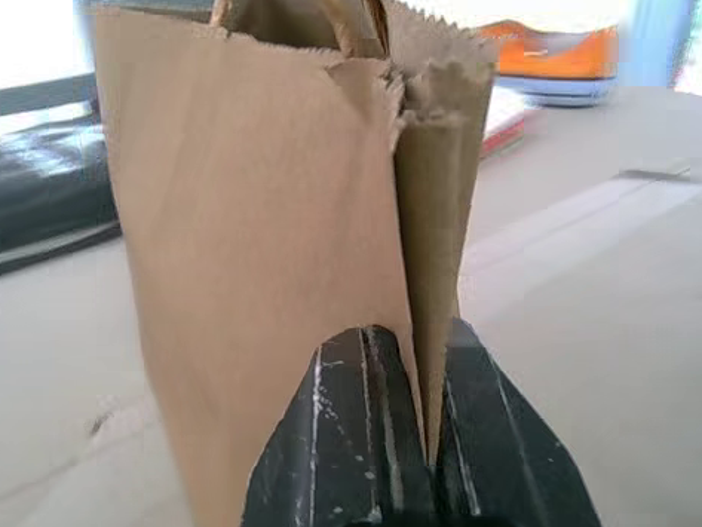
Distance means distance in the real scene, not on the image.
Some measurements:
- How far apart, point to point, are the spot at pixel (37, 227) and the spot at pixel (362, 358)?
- about 356 millimetres
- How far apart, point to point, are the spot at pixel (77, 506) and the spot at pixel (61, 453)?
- about 32 millimetres
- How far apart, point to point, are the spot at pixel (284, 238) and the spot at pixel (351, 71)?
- about 36 millimetres
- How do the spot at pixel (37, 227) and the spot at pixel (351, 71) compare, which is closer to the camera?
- the spot at pixel (351, 71)
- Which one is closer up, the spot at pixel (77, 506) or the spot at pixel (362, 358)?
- the spot at pixel (362, 358)
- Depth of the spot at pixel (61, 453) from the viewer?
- about 219 millimetres
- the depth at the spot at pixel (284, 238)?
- about 106 millimetres
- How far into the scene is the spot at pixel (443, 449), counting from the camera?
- about 62 millimetres
